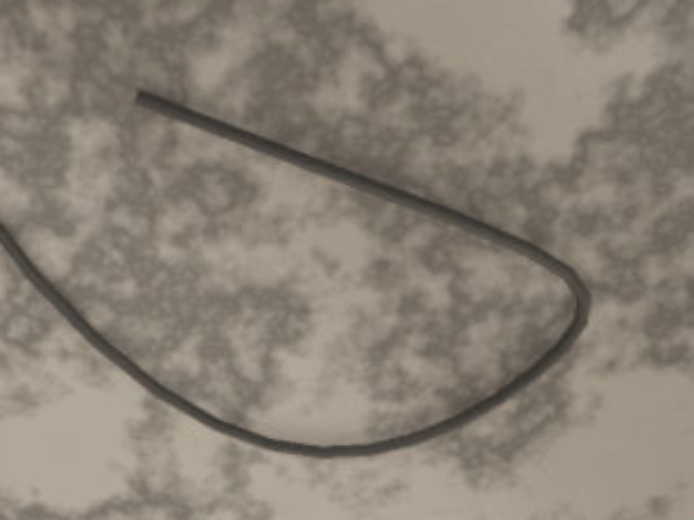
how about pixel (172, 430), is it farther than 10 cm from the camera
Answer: Yep.
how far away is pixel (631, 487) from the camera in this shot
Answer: Approximately 28.9 cm.
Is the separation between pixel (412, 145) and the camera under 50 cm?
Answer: Yep.
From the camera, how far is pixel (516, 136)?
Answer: Approximately 23.9 cm.
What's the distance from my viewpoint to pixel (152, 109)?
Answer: Approximately 22.3 cm.
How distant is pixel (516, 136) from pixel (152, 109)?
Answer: Approximately 9.4 cm.
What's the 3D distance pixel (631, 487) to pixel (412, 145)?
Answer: Approximately 13.4 cm.
